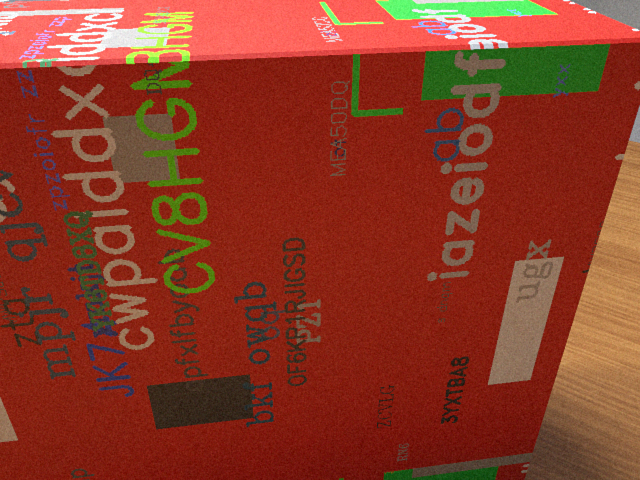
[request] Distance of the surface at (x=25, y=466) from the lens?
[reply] 16.9 cm
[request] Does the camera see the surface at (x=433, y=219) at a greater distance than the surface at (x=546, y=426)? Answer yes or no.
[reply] no
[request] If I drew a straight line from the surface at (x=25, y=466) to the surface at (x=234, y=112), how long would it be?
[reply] 12.1 cm
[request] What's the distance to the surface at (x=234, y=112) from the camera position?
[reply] 12.2 cm
